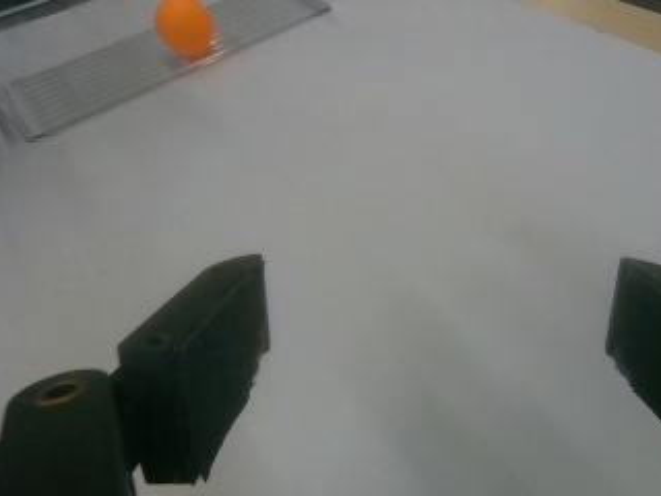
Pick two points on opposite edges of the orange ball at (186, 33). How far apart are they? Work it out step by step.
Physical size ≈ 4.0 cm
Edge pixels: (158, 33), (215, 33)
Apparent size = 215 - 158 = 57 px
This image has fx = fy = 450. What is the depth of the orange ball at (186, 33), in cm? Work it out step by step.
Depth = focal length * physical size / apparent size = 450 * 4.0 / 57 = 31.6 cm
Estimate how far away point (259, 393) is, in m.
0.18
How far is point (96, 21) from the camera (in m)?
0.40
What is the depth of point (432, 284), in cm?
20.9
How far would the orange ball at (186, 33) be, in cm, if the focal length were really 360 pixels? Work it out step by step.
Depth = focal length * physical size / apparent size = 360 * 4.0 / 57 = 25.3 cm
